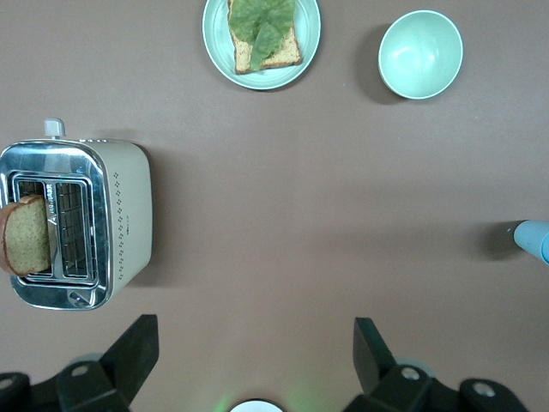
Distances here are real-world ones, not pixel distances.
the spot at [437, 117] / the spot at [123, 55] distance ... 58 centimeters.
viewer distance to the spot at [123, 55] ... 59 centimeters.
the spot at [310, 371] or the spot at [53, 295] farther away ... The spot at [310, 371].
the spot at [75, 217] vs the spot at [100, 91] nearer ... The spot at [75, 217].
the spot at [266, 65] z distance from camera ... 57 centimeters.
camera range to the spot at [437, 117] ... 60 centimeters.
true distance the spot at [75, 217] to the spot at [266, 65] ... 39 centimeters.
